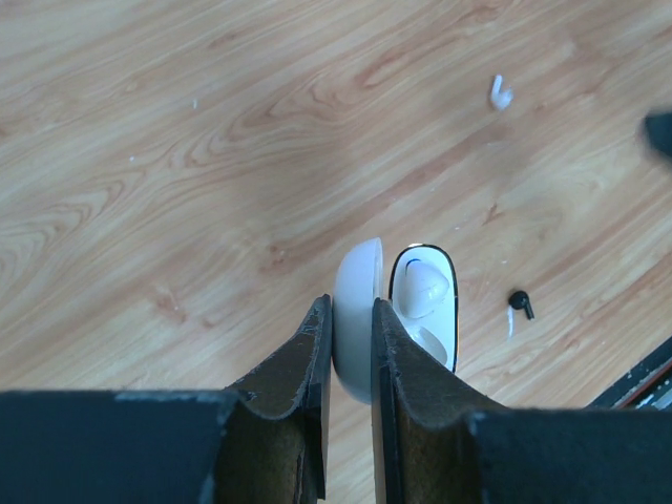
**The surface at (481, 431) from the surface at (476, 26), distance?
[1] 22.5 cm
[2] 44.5 cm
[3] 88.1 cm**
2

**How far does the surface at (153, 204) lie from the point of view of this shot?
[1] 321.9 cm
[2] 35.6 cm
[3] 74.2 cm
[4] 154.5 cm**
2

**Tell me how far into the scene the surface at (390, 305) sits, measured from the camera.
[1] 3.2 cm
[2] 6.7 cm
[3] 14.0 cm
[4] 1.5 cm**
3

**How far away does the surface at (481, 431) sit from the point where this was shot?
[1] 0.7 cm
[2] 3.3 cm
[3] 1.5 cm**
2

**Check which of the surface at (148, 69) and the surface at (431, 350) is farther from the camera.
[1] the surface at (431, 350)
[2] the surface at (148, 69)**
2

**So how far away from us is the surface at (476, 26) in this picture?
[1] 40.4 cm
[2] 24.5 cm**
1

**how far between the surface at (148, 69) and the surface at (431, 350)
[1] 17.0 cm
[2] 32.6 cm
[3] 120.2 cm
[4] 62.6 cm**
2

**How far into the scene is the surface at (322, 50), counting from the camera?
[1] 18.0 cm
[2] 4.0 cm
[3] 8.5 cm
[4] 38.1 cm**
4

